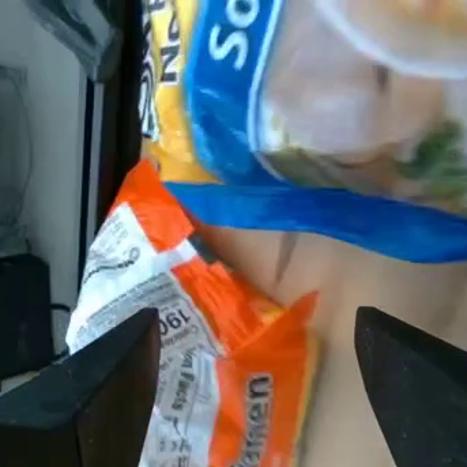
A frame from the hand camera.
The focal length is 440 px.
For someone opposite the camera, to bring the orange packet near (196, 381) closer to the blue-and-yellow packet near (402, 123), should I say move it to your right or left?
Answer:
left
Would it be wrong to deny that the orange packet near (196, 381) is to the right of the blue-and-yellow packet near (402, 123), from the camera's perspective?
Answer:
no
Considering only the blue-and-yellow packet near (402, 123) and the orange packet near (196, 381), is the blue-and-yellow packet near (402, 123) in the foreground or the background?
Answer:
the foreground
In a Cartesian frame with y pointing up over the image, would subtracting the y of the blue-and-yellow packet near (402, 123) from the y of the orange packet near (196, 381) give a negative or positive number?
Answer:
negative
